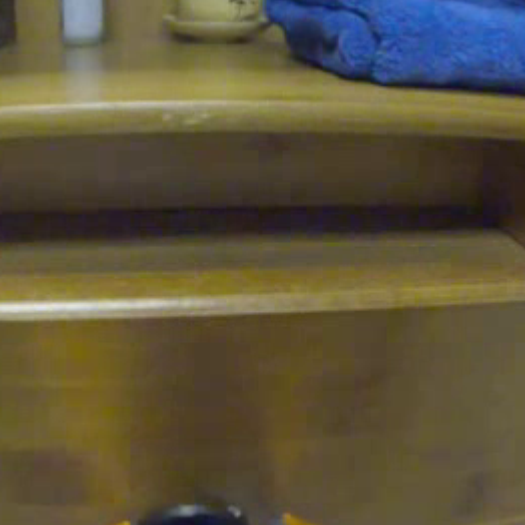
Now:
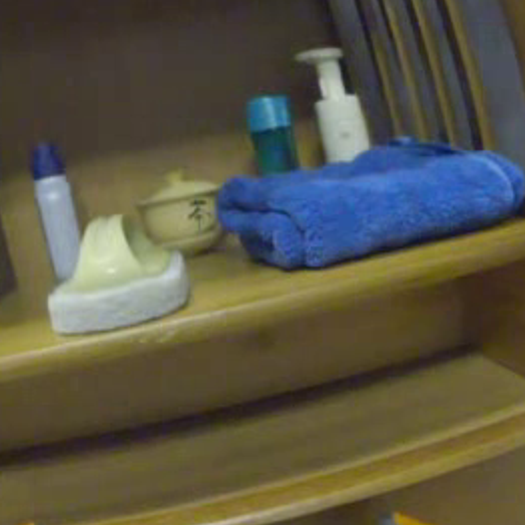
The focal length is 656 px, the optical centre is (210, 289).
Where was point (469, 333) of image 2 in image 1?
[488, 207]
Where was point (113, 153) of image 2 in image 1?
out of view
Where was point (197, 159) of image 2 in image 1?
out of view
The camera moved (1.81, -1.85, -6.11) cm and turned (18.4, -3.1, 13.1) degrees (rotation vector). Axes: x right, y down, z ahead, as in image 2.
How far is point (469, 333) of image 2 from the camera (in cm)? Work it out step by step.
Same point in image 1: (488, 207)
Lens distortion: too large to triangulate
Depth ≈ 48.3 cm
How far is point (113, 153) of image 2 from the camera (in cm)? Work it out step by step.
Same point in image 1: out of view, so can't triangulate
Depth ≈ 65.9 cm
